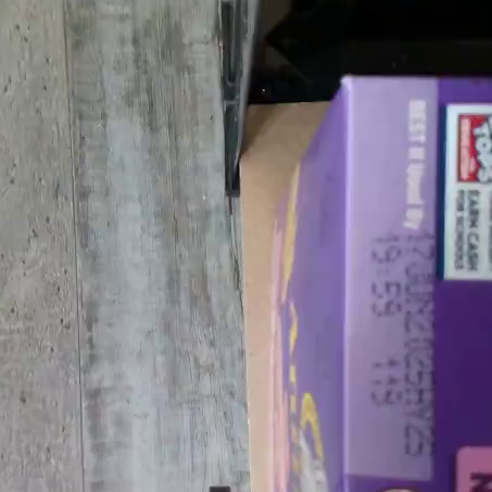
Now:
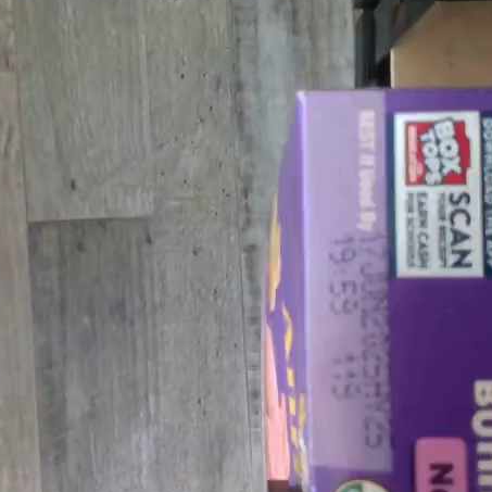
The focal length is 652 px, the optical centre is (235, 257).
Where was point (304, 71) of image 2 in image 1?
[164, 174]
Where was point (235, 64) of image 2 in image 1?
[78, 166]
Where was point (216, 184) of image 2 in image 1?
[53, 312]
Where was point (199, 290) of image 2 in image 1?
[27, 448]
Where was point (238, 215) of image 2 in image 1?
[79, 351]
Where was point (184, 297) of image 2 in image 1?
[8, 456]
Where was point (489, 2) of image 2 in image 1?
hidden
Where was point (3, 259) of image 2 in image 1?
out of view
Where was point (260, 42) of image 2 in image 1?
[109, 140]
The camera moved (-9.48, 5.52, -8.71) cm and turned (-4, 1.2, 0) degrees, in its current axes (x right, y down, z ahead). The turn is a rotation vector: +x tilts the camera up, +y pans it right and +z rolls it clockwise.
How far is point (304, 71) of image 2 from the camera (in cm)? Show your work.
Match in image 1: (164, 174)
Lens distortion: small
Without the rotation = (164, 174) rotated by (4, -1.2, 0) degrees = (149, 127)
Parallax in x = 149 - 304 = -155 px
Pixels from centre = 149 - 235 = -86 px
Depth = (focal length * move right - pixels from centre * move ahead) / parallax = (652 * (-9.48) - (-86) * (-8.71)) / (-155) = (-6180.96 - 749.06) / (-155) = -6930.02 / (-155) = 44.7 cm
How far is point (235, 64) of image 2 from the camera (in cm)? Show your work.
Match in image 1: (78, 166)
Lens distortion: small
Without the rotation = (78, 166) rotated by (4, -1.2, 0) degrees = (61, 118)
Parallax in x = 61 - 235 = -174 px
Pixels from centre = 61 - 235 = -174 px
Depth = (focal length * move right - pixels from centre * move ahead) / parallax = (652 * (-9.48) - (-174) * (-8.71)) / (-174) = (-6180.96 - 1515.54) / (-174) = -7696.5 / (-174) = 44.2 cm
